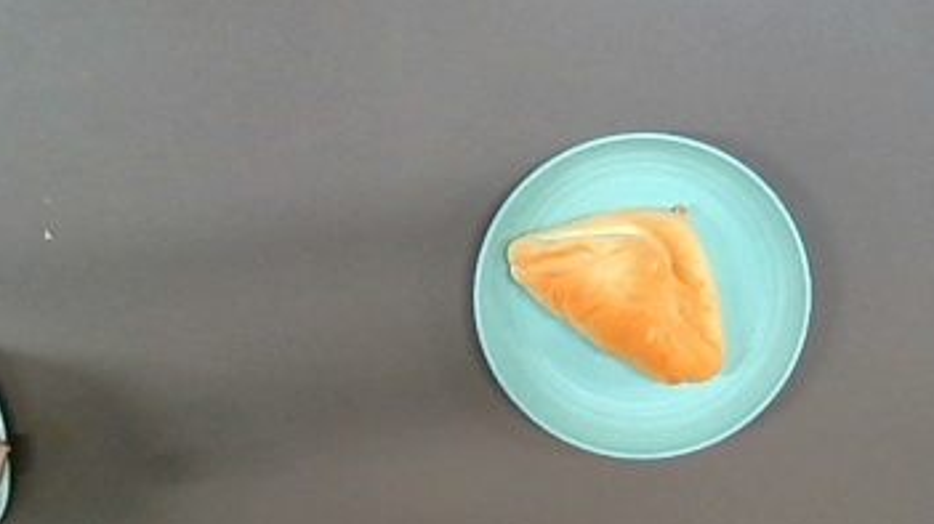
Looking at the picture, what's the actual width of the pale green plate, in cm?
20.0

